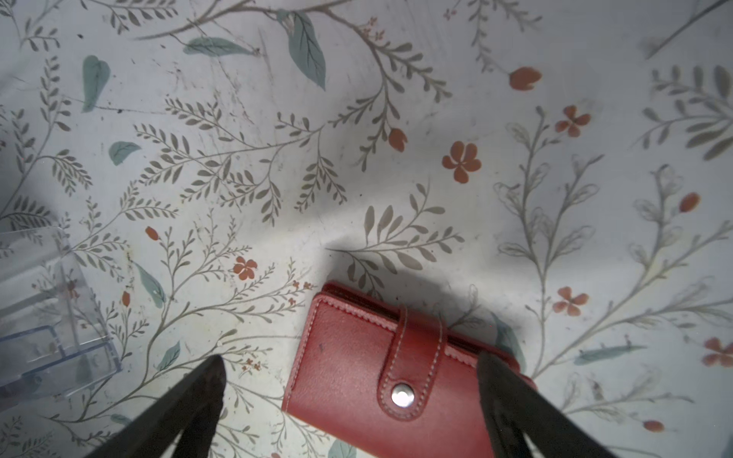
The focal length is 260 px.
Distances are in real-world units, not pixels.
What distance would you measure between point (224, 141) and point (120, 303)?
130 millimetres

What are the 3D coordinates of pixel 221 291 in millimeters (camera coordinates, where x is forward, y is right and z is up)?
(155, -79, -38)

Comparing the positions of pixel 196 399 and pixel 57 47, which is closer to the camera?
pixel 196 399

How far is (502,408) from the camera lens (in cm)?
8.0

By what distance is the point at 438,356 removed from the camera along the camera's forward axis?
10.9 cm

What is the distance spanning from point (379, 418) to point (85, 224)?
21.0 centimetres

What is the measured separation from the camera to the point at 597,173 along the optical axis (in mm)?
110

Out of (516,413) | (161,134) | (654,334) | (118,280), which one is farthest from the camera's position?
(118,280)

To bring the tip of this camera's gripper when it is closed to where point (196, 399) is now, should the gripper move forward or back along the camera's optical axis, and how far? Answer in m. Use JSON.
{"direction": "back", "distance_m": 0.018}

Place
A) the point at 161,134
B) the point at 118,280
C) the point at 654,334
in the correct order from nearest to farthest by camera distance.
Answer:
the point at 654,334 < the point at 161,134 < the point at 118,280

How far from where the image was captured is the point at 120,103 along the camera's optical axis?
148 mm

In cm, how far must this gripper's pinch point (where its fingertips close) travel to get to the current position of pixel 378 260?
5.4

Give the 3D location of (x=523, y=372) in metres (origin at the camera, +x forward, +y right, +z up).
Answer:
(0.129, 0.086, -0.070)

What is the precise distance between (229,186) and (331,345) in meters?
0.097

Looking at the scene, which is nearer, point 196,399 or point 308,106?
point 196,399

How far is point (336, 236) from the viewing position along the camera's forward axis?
137 mm

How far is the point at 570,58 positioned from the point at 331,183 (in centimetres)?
11.4

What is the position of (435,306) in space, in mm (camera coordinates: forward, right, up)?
(133, 43, -40)

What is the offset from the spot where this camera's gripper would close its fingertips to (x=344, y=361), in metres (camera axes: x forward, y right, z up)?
(0.027, -0.003, -0.010)

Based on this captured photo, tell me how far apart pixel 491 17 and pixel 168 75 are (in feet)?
0.532

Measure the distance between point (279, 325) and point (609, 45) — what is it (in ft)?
0.648

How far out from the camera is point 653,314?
0.114 m

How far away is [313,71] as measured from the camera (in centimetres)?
12.6

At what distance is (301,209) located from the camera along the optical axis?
0.452 ft

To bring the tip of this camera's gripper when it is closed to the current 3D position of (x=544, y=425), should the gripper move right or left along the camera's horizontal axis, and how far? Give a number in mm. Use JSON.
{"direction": "right", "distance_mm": 48}

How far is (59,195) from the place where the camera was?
0.548 feet

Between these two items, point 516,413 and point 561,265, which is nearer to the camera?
point 516,413
